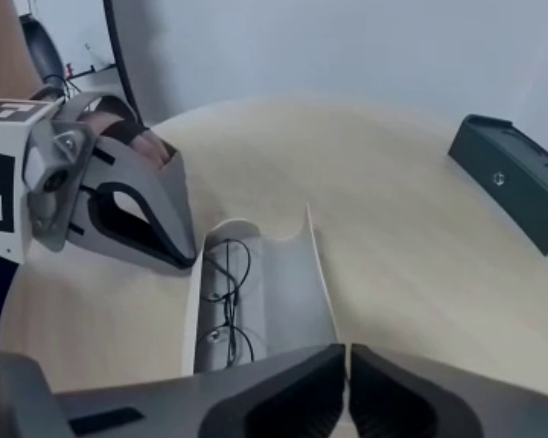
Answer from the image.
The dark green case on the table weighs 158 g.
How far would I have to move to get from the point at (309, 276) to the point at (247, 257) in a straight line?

Somewhere around 6.2 cm.

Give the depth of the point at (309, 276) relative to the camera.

About 19.6 cm from the camera.

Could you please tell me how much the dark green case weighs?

158 g

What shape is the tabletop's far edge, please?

Curved, like a round table

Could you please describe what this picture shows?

A light wooden table holds an open pale container with thin black wires inside and a dark green case, with a hand-held gripper at the left and black-tipped gripper fingers along the bottom edge.

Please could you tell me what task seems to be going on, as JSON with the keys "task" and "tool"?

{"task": "handling an open container on a table", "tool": "grippers"}

